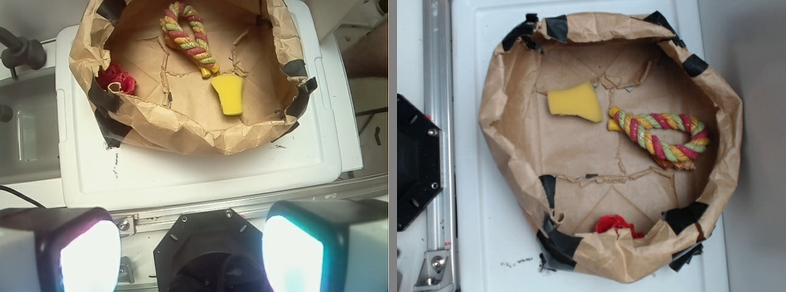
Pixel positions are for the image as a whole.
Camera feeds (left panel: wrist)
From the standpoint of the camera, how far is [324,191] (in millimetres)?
327

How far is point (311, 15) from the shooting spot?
34.2cm

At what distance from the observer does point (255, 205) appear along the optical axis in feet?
1.059

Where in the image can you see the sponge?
(228,94)

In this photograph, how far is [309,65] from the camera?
0.335 m
